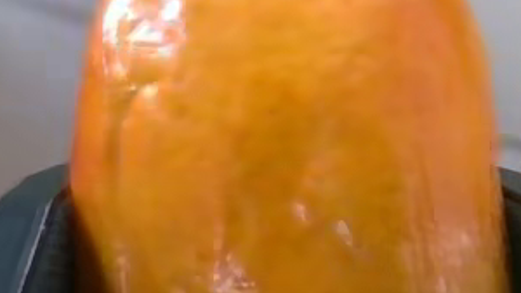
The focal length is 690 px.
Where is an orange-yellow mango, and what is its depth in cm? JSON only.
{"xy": [292, 188], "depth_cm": 6.3}
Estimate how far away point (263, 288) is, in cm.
6.1
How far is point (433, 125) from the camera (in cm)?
6.7
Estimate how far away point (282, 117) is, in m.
0.065
